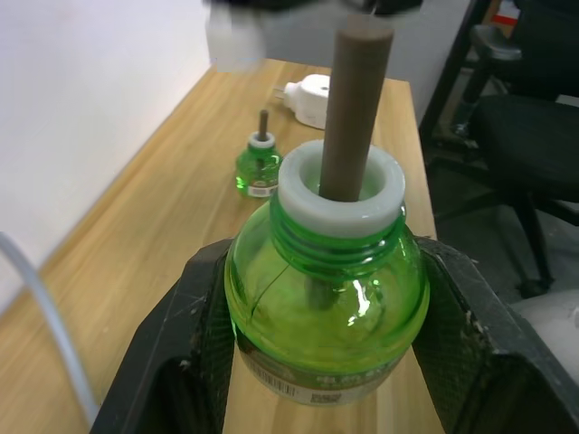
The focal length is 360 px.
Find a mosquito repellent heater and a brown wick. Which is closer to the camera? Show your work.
Mosquito repellent heater: at (311, 97), depth: about 39.9 cm
Brown wick: at (354, 108), depth: about 5.5 cm
Depths: 5.5 < 39.9
Answer: brown wick
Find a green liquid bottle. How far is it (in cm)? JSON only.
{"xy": [325, 311], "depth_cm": 6.5}
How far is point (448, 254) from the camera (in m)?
0.07
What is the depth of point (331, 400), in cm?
7.5
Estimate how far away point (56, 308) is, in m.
0.24
